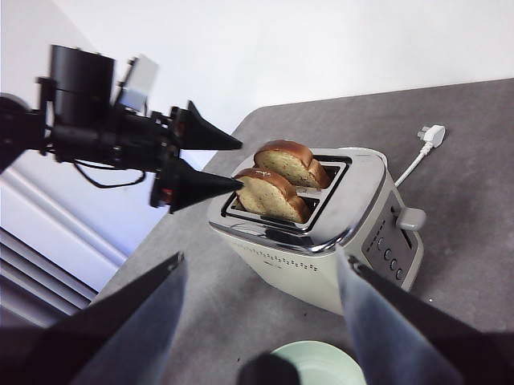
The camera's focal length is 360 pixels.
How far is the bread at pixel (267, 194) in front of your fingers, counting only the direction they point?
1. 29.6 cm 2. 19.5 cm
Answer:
1.
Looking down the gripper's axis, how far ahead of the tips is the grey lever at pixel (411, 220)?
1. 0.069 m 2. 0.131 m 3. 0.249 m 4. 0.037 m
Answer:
3.
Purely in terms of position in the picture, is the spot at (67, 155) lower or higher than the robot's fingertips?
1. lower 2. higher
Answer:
2.
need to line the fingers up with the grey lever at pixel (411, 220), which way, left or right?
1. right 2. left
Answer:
1.
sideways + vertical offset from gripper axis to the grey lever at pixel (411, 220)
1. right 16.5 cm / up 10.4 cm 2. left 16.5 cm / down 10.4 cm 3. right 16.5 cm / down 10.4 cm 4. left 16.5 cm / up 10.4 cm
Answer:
3.
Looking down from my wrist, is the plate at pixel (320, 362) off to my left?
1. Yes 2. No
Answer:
2.
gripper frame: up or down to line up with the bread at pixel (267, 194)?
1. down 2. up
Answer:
1.
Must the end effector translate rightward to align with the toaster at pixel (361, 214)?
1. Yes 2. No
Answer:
1.
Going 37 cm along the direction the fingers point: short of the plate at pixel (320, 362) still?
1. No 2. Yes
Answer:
1.
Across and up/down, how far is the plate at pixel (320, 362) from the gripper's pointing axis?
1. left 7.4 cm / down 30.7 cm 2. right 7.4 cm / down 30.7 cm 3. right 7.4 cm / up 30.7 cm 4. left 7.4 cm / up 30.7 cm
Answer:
2.
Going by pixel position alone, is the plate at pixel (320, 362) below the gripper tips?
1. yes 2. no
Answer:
1.
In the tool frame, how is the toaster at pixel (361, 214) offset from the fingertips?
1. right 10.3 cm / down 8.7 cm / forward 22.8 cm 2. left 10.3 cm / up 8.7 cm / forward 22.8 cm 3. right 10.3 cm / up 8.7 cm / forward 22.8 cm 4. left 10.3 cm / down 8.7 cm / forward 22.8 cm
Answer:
1.
